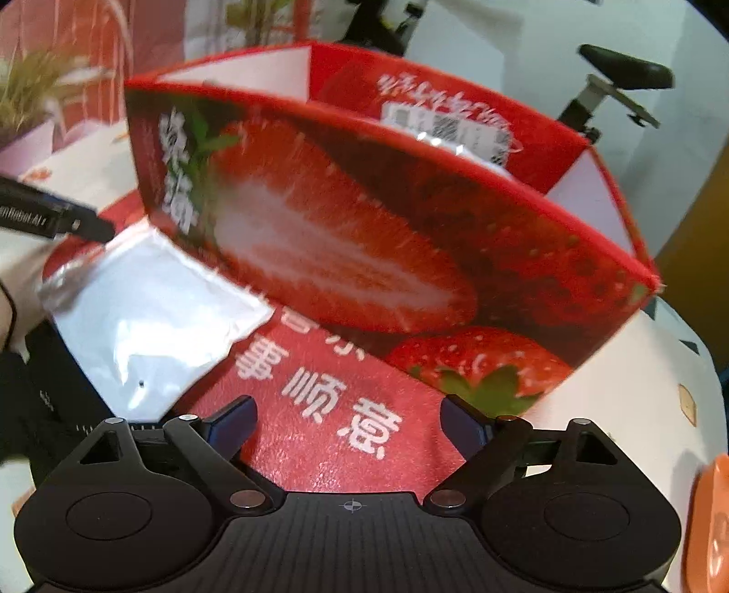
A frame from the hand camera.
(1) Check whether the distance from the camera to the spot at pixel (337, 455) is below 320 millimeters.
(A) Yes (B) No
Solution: A
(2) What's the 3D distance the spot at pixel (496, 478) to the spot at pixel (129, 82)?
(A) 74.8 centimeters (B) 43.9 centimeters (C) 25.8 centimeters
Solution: C
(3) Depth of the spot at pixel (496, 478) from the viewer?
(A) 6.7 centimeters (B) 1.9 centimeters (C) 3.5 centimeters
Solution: A
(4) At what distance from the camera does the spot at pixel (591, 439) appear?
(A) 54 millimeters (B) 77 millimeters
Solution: B
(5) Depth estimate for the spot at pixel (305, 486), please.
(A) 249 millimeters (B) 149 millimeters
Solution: B
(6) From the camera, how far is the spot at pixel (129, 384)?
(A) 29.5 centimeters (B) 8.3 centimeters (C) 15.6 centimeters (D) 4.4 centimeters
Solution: C
